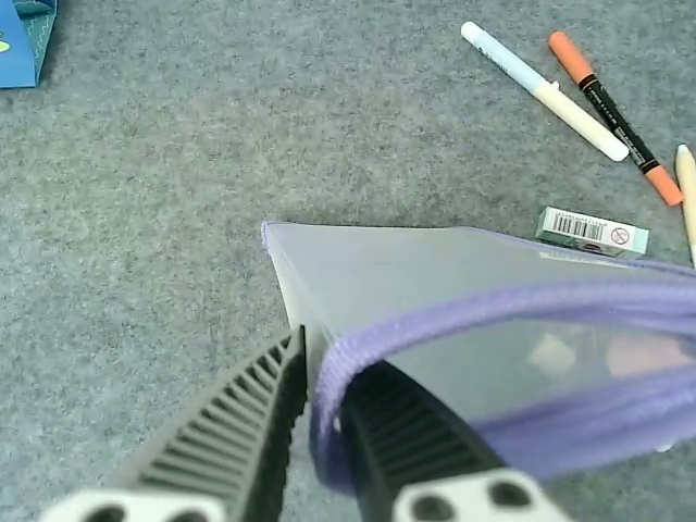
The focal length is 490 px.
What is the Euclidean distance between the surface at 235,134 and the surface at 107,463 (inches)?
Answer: 8.7 in
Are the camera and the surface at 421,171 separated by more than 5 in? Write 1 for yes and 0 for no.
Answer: 1
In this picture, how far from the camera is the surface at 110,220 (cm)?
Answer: 32.8 cm
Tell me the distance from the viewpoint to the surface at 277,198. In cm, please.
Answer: 32.5 cm
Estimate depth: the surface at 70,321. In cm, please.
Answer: 30.9 cm
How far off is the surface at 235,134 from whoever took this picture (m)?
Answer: 0.341 m
